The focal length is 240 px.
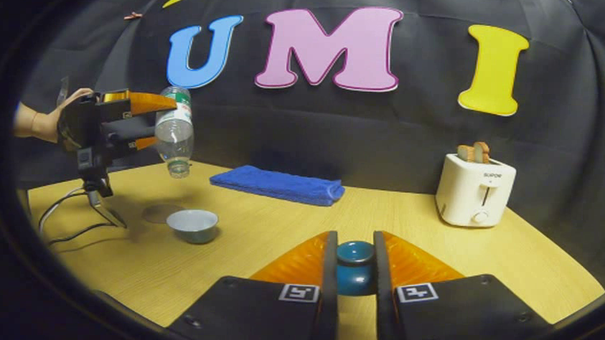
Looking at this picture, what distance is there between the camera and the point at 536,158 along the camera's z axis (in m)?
0.391

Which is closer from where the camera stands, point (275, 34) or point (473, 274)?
point (473, 274)

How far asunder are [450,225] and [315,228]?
26.8 centimetres

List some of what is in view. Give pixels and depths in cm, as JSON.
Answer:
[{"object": "folded blue towel", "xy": [277, 184], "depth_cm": 61.5}, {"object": "white toaster", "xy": [476, 189], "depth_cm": 31.4}, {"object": "dark teal teacup lid", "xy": [355, 258], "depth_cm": 11.6}]

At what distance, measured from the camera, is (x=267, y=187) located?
1.928 ft

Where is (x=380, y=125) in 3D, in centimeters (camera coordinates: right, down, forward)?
(19.5, -12.9, 54.6)

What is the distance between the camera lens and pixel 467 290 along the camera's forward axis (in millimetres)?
56

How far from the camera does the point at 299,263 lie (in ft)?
0.347

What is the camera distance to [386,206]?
505 mm

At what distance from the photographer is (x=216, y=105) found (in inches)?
27.87

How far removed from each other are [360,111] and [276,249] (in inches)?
16.61

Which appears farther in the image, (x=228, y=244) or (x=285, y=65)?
(x=285, y=65)

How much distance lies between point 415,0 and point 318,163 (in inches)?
24.60

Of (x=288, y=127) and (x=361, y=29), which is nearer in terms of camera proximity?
(x=361, y=29)

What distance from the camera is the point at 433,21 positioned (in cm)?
41.6

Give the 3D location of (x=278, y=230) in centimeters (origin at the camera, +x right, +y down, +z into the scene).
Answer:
(-4.7, 12.5, 40.7)

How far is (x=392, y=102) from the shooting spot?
514 mm

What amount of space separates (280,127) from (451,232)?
53.1 cm
